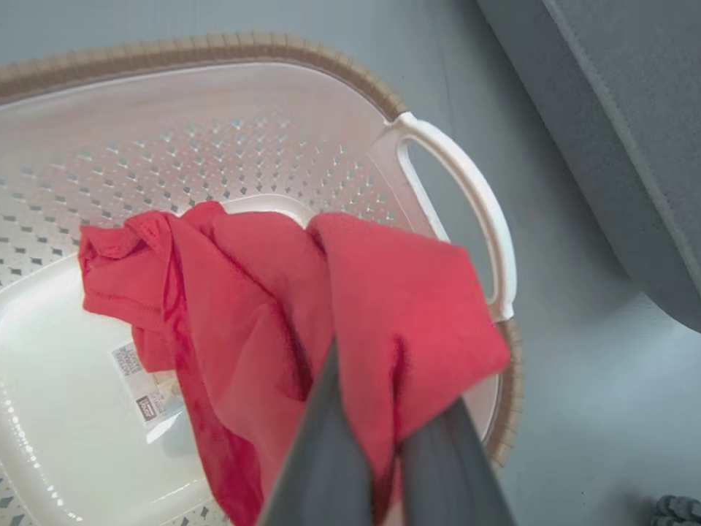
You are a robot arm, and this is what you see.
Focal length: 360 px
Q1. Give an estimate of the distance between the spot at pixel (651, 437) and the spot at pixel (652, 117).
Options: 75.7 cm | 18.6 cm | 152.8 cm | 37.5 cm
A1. 37.5 cm

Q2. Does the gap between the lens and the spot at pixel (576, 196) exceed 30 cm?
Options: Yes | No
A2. Yes

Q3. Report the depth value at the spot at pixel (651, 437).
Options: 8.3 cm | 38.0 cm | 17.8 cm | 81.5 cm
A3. 38.0 cm

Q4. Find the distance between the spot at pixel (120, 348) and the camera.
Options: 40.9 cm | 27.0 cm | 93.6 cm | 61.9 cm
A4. 27.0 cm

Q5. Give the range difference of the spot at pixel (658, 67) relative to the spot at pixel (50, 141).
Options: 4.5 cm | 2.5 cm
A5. 4.5 cm

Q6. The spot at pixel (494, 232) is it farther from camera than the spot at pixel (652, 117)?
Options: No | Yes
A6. No

